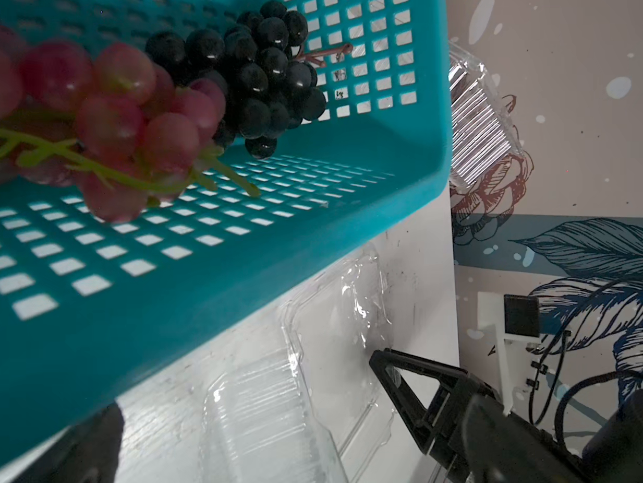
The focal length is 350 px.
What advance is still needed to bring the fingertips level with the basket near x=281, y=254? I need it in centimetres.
1.9
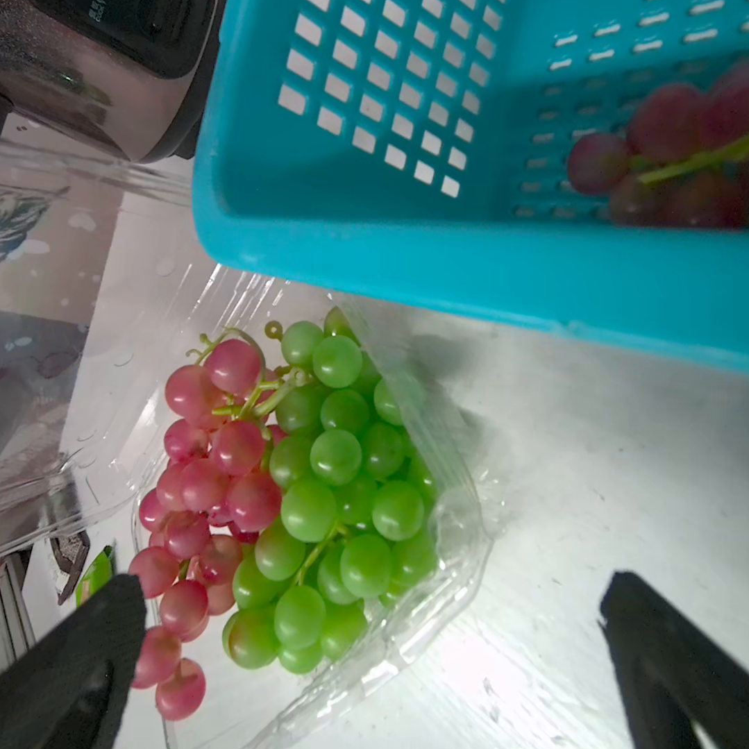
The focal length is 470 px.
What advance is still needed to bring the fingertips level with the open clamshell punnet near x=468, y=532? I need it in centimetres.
6.2
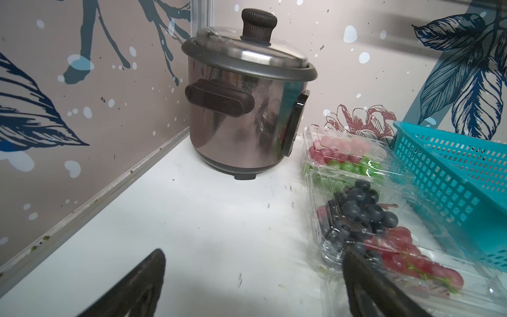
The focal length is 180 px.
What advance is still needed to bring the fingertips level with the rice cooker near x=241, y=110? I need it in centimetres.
13.7
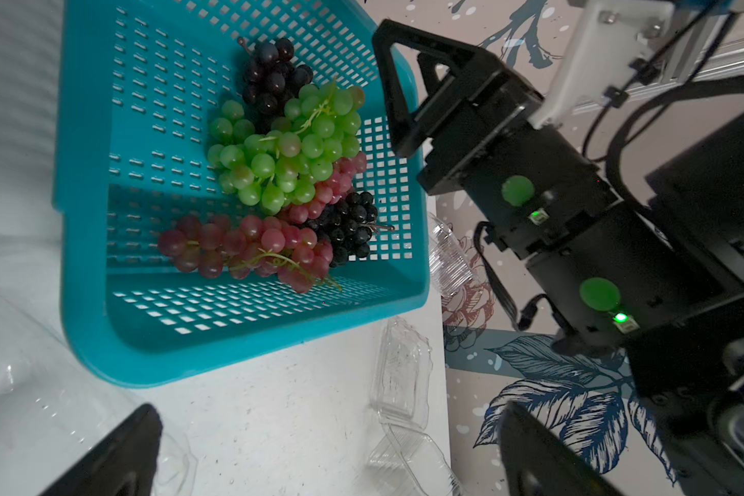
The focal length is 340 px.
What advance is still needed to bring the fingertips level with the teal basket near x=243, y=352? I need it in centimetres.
6.3
